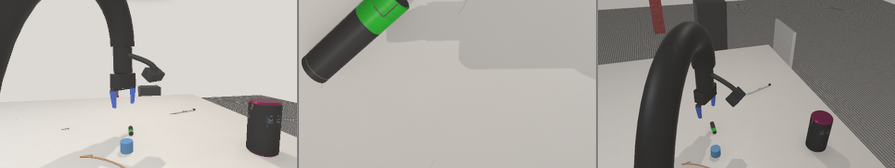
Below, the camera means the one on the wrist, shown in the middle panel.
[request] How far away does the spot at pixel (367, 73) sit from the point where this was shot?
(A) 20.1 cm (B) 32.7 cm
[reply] A
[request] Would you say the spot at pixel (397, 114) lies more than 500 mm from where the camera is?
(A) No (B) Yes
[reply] A
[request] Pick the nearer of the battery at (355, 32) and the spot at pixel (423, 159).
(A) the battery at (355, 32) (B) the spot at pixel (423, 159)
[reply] A
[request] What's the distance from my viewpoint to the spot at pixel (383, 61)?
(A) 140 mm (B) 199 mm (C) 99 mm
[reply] B
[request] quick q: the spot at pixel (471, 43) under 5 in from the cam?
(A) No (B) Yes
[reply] A
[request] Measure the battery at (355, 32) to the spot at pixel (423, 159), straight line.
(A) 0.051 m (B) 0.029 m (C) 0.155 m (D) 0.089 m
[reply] D
